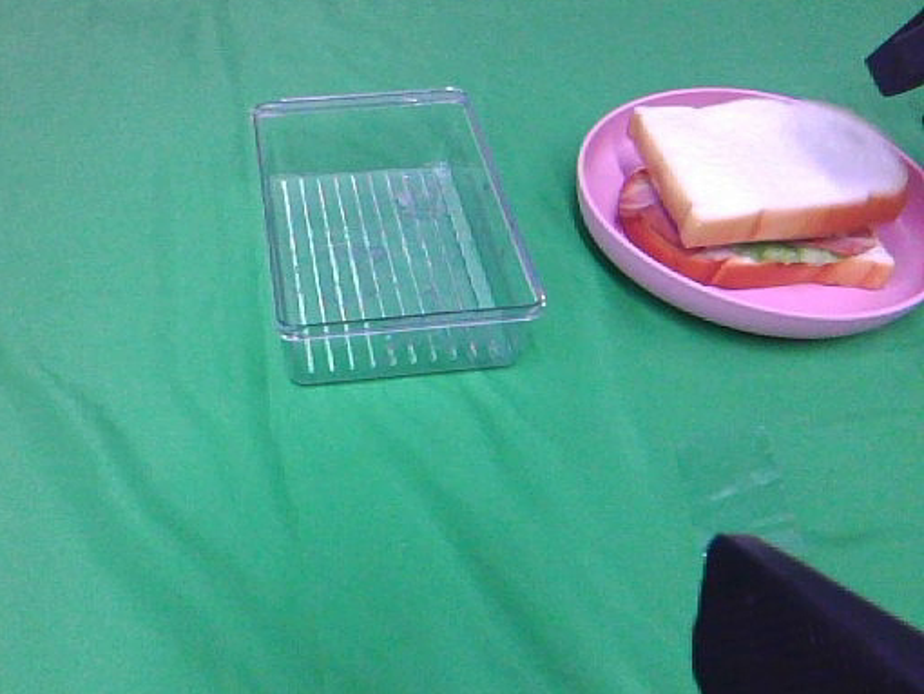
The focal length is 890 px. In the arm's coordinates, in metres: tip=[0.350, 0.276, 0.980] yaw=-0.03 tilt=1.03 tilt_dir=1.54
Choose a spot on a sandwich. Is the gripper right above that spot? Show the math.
Sandwich: pixel (752, 191)
Going straight down, the gripper lands: below the picture
Offset right in the picture: about 0.228 m
Offset up in the picture: about 0.326 m
Picture right, in the arm's axes = (cos(yaw), sin(yaw)) = (cos(-0.03), sin(-0.03)) = (1.000, -0.030)
Picture up, in the arm's axes = (-sin(yaw), cos(yaw)) = (0.030, 1.000)
Move = offset right * picture right + offset up * picture up = 0.228 * (1.000, -0.030) + 0.326 * (0.030, 1.000) = (0.238, 0.319) m
New position = tip + move = (0.350, 0.276) + (0.238, 0.319) = (0.588, 0.595) m
Distance to move = sqrt(0.238^2 + 0.319^2) = 0.398 m
Lined up (within 0.02 m)? 0.398 >= 0.02, so no
